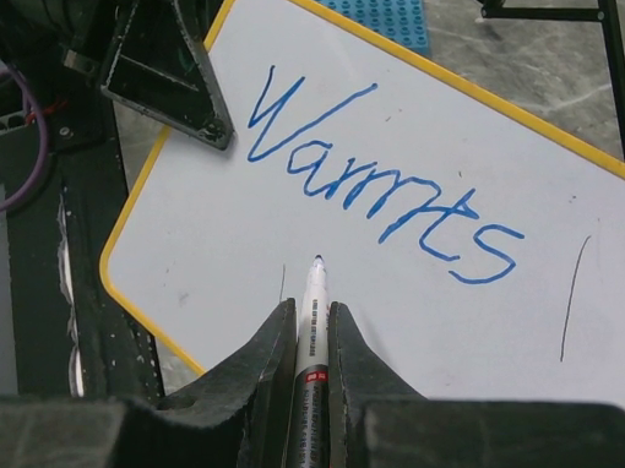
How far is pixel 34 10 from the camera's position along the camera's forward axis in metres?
0.32

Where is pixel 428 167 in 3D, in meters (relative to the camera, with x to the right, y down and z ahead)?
(0.056, -0.032, 0.232)

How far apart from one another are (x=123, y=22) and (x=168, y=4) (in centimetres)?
2.7

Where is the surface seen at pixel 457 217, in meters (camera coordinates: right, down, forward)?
(0.068, -0.008, 0.225)

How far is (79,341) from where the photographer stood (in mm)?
425

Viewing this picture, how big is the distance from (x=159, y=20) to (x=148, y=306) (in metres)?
0.17

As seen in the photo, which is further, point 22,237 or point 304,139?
point 22,237

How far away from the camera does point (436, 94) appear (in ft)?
0.75

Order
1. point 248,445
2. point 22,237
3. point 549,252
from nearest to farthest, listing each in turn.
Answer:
1. point 248,445
2. point 549,252
3. point 22,237

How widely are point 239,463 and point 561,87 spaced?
0.56m

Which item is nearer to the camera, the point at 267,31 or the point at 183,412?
the point at 183,412

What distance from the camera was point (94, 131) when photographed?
522mm

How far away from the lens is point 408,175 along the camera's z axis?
23.6 centimetres

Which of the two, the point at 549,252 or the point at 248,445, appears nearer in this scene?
the point at 248,445

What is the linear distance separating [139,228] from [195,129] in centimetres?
7.4

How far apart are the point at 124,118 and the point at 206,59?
1.005 ft

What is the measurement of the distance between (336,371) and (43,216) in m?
0.48

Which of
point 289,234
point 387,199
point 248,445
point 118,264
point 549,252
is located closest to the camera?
point 248,445

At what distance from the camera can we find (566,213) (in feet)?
0.67

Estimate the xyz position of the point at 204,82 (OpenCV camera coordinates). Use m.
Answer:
(-0.059, -0.083, 0.270)

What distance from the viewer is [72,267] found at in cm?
45.8

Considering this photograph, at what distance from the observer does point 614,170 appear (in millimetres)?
198

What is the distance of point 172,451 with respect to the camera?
0.145 ft
